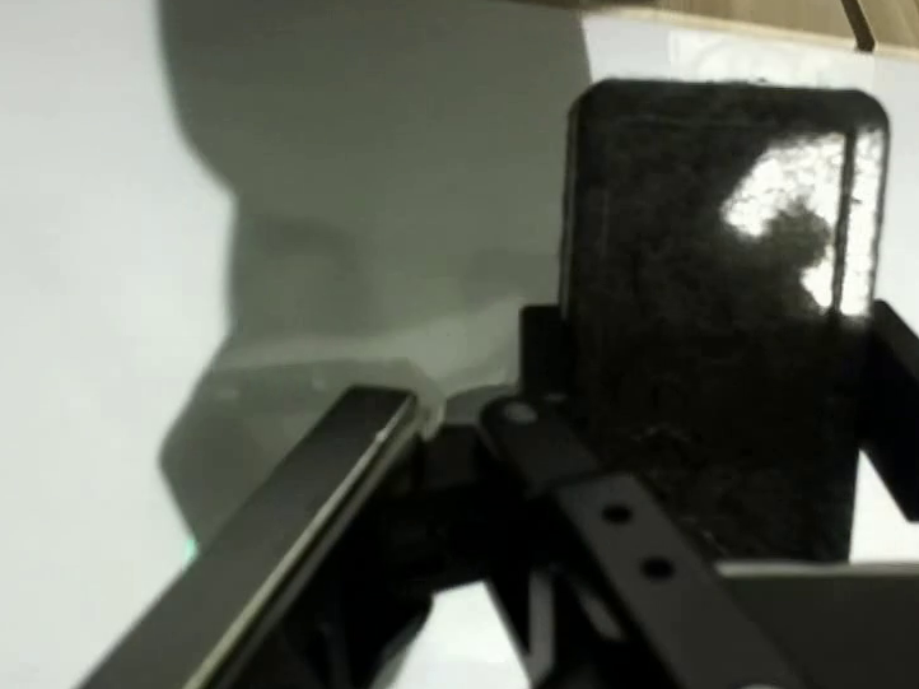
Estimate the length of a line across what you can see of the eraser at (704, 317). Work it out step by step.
Actual size ≈ 5.1 cm
Opposite edges: (560, 307), (861, 329)
Size in pixels = √((861 - 560)² + (329 - 307)²) = 302 px
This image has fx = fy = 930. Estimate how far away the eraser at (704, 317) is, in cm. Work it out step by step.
Distance = focal length · actual size / size in pixels = 930 · 5.1 / 302 = 15.7 cm
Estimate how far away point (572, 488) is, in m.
0.099
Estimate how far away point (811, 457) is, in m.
0.157
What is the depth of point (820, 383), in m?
0.157
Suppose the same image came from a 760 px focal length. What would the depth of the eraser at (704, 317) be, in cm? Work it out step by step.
Distance = focal length · actual size / size in pixels = 760 · 5.1 / 302 = 12.8 cm
